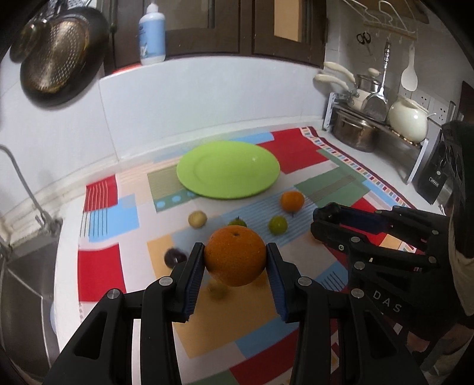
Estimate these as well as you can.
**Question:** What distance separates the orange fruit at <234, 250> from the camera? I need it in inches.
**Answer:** I'd estimate 3.7 in.

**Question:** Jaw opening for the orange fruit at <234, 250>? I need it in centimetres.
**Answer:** About 3.5 cm across.

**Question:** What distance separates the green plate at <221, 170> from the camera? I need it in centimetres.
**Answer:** Somewhere near 39.0 cm.

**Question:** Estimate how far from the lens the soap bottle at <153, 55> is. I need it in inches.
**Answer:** Roughly 10.5 in from the viewpoint.

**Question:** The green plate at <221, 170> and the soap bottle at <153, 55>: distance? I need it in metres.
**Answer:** 0.309 m

